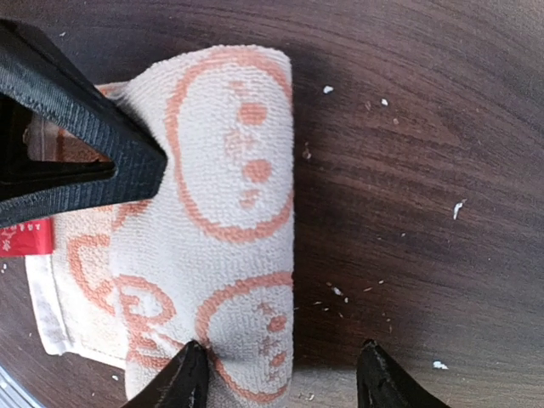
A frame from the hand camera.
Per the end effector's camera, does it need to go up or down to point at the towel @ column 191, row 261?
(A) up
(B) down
(A) up
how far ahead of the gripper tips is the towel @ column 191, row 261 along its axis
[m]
0.005 metres
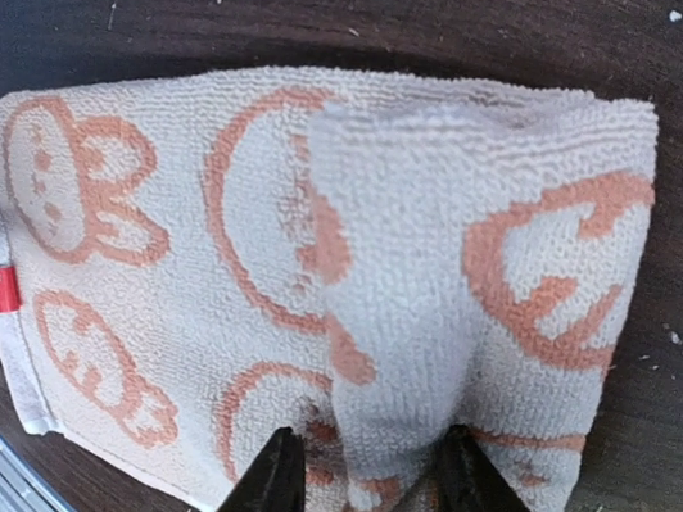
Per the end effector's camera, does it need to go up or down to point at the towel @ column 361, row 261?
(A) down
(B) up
(B) up
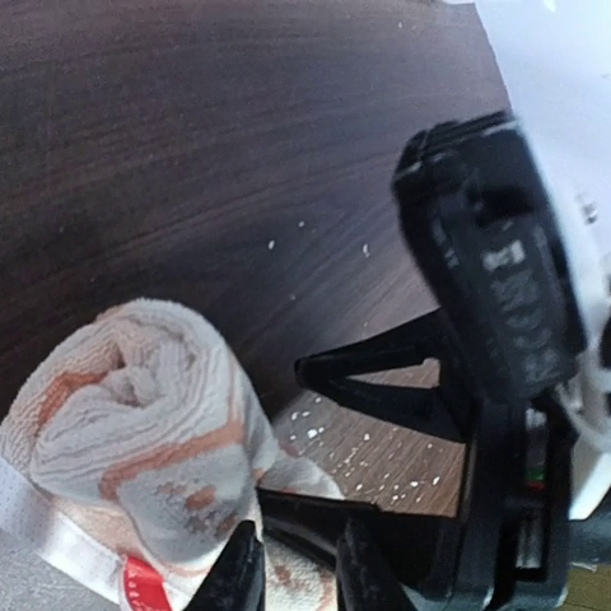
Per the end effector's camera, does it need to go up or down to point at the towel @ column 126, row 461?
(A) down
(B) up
(B) up
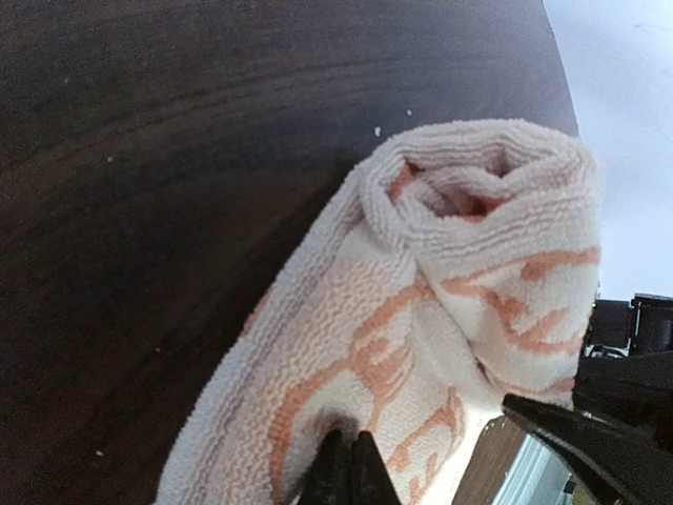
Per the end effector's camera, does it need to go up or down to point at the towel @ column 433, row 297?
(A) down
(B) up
(B) up
